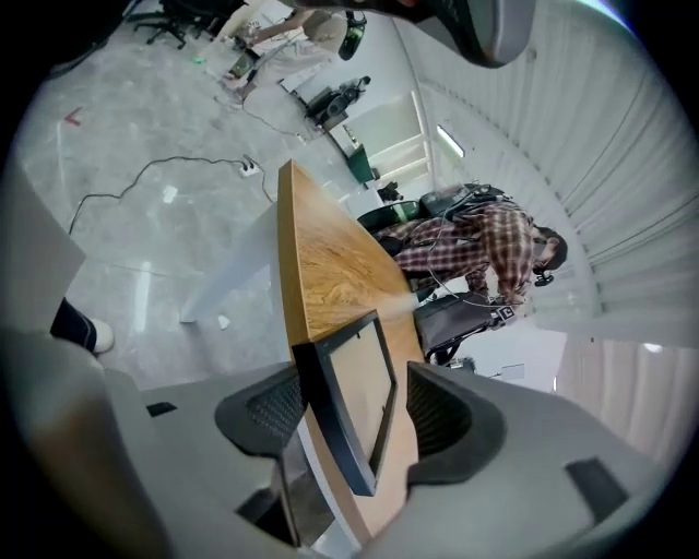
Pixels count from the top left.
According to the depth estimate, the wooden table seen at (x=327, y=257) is 7 inches from the camera.
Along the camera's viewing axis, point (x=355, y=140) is 147 inches out.
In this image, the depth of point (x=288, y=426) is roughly 3 inches.
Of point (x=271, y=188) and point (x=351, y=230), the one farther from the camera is point (x=271, y=188).
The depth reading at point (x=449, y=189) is 27 inches.
